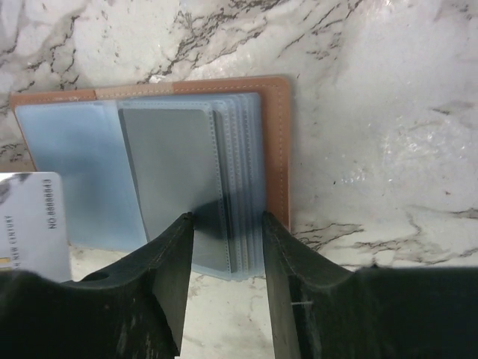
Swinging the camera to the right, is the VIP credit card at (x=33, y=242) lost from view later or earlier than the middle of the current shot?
earlier
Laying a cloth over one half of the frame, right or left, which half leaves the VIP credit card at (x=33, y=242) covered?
left
